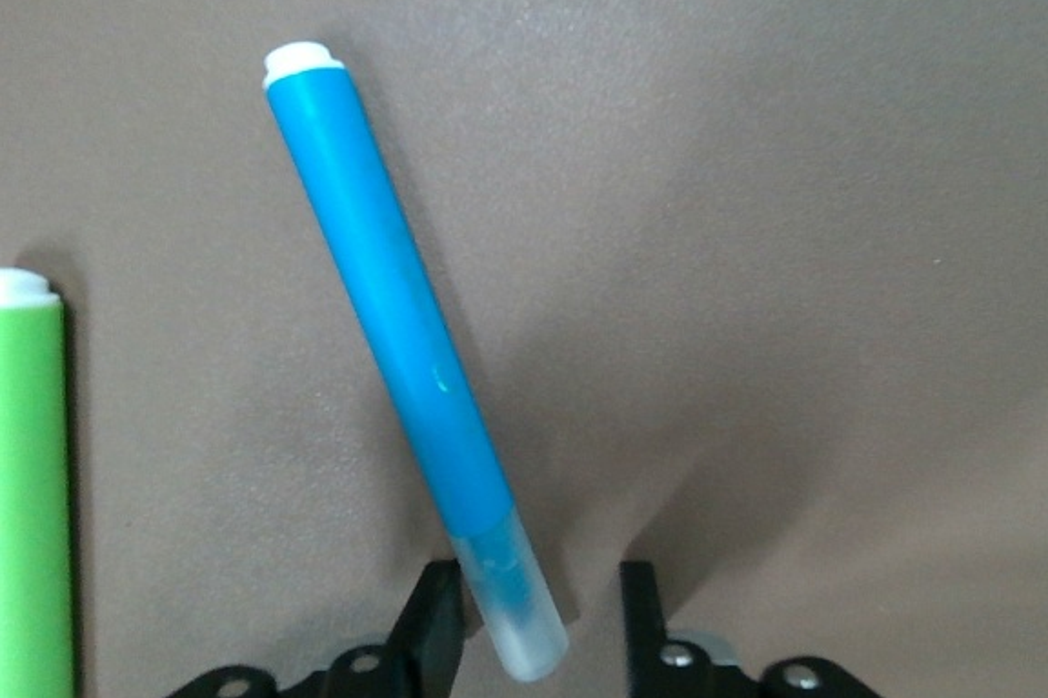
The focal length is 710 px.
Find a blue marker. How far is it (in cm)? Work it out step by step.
Pixel: (404, 368)
Edges: (291, 44), (550, 671)
Apparent size = sqrt((550 - 291)^2 + (671 - 44)^2) = 678 px
True size ≈ 13.0 cm
Depth = focal length * true size / apparent size = 710 * 13.0 / 678 = 13.6 cm
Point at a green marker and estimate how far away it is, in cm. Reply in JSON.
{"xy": [33, 506], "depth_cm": 13.8}
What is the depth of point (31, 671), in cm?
14.3
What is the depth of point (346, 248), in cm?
12.6
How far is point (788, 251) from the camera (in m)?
0.14
